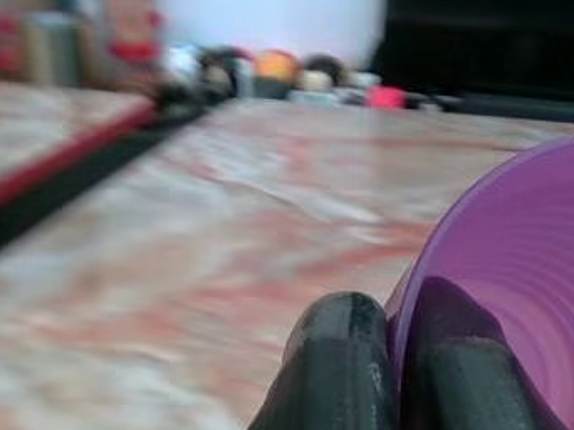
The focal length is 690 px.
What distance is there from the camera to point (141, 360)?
0.38 meters

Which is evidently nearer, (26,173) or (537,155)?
(537,155)

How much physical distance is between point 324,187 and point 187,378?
308mm

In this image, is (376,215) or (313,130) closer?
(376,215)

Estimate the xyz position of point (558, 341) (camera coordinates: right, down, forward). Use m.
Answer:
(0.058, 0.027, 0.141)

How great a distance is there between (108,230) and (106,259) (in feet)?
0.17

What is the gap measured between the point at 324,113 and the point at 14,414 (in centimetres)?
64.5

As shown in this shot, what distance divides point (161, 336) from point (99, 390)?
56mm

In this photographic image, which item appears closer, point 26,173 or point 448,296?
point 448,296

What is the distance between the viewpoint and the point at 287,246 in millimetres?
513

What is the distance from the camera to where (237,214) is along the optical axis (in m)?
0.57

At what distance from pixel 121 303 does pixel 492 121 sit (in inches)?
24.60

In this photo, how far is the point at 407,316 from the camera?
86mm

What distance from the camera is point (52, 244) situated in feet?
1.69

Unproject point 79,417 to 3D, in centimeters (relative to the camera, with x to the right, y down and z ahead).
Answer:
(-10.1, 9.9, 33.3)

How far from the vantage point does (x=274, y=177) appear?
66.3 centimetres

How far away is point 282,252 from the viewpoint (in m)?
0.50

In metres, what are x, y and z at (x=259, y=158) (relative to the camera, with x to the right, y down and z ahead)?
(-0.028, -0.057, 0.723)

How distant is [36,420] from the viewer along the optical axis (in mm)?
331

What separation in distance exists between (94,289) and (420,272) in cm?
38.8

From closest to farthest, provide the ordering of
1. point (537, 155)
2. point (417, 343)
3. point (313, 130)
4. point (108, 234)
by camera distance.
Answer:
1. point (417, 343)
2. point (537, 155)
3. point (108, 234)
4. point (313, 130)

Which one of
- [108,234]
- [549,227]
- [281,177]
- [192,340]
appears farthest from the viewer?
[281,177]

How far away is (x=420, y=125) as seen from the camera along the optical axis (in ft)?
2.89
